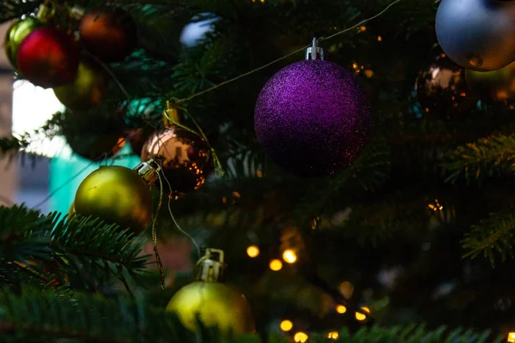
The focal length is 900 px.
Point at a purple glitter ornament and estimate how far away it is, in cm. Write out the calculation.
Position in the image: (312, 118)
Edge pixels: (288, 65), (336, 171)
Span in pixels = √((336 - 288)² + (171 - 65)²) = 116 px
Actual span ≈ 7.9 cm
Distance from the camera = focal length × actual span / span in pixels = 900 × 7.9 / 116 = 61.3 cm
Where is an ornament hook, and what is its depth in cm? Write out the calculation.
Position in the image: (211, 266)
Edge pixels: (209, 280), (215, 249)
Span in pixels = √((215 - 209)² + (280 - 249)²) = 32 px
Actual span ≈ 2.4 cm
Distance from the camera = focal length × actual span / span in pixels = 900 × 2.4 / 32 = 67.5 cm
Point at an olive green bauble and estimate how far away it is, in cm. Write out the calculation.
Position in the image: (213, 307)
Edge pixels: (172, 297), (252, 317)
Span in pixels = √((252 - 172)² + (317 - 297)²) = 82 px
Actual span ≈ 5.8 cm
Distance from the camera = focal length × actual span / span in pixels = 900 × 5.8 / 82 = 63.7 cm
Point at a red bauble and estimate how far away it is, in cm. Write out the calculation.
Position in the image: (48, 57)
Edge pixels: (17, 52), (78, 63)
Span in pixels = √((78 - 17)² + (63 - 52)²) = 62 px
Actual span ≈ 5.7 cm
Distance from the camera = focal length × actual span / span in pixels = 900 × 5.7 / 62 = 82.7 cm
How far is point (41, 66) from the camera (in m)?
0.823
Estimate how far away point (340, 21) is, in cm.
76.5
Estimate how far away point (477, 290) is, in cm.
91.0
